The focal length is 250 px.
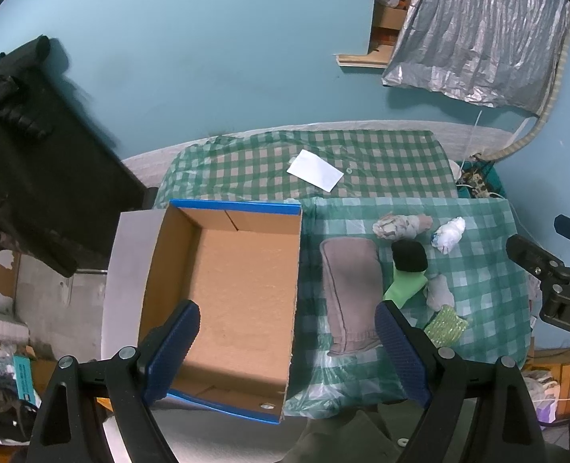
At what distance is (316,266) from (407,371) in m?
0.358

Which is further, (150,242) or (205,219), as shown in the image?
(150,242)

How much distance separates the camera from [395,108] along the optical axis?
0.846 m

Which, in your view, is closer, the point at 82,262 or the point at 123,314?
the point at 123,314

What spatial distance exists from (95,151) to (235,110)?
643 mm

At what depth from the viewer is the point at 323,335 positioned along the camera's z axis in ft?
1.253

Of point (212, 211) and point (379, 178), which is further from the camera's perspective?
point (379, 178)

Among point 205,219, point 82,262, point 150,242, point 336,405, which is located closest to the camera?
point 336,405

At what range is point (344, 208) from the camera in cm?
47.0

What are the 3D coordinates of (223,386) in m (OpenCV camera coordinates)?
(-0.108, 0.271, 0.357)

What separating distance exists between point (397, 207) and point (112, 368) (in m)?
0.505

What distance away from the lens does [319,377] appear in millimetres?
353

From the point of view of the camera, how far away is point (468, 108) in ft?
2.553

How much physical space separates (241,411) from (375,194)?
0.807m

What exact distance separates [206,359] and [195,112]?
0.842 metres

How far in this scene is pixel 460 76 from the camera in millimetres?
572

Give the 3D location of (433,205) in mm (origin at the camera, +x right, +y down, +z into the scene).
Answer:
(321, -58, 456)

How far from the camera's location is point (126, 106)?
0.708 meters

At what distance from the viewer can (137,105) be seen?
2.351 ft

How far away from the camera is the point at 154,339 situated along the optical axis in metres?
0.078

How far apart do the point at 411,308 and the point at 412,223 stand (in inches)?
6.06

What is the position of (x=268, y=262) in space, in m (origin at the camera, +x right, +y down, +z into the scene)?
(-0.030, 0.056, 0.441)

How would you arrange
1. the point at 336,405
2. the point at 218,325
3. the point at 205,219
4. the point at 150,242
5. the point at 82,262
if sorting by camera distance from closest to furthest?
1. the point at 336,405
2. the point at 218,325
3. the point at 205,219
4. the point at 150,242
5. the point at 82,262
